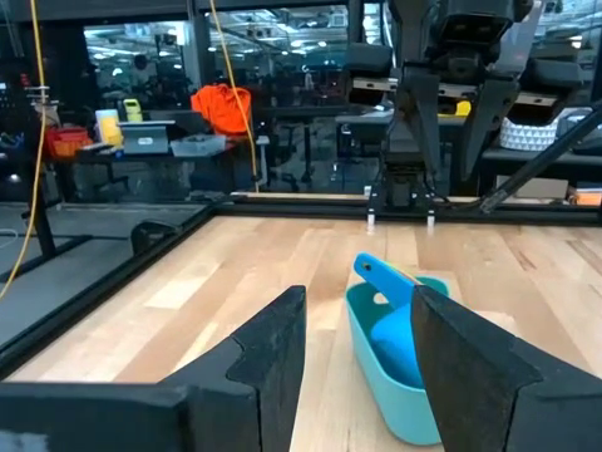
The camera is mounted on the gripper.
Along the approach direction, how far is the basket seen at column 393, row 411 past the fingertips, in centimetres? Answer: That'd be 12.3 cm.
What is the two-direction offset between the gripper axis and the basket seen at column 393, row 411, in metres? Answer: Move the gripper 0.040 m to the right and 0.157 m down.
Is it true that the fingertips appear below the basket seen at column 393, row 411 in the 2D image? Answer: No.
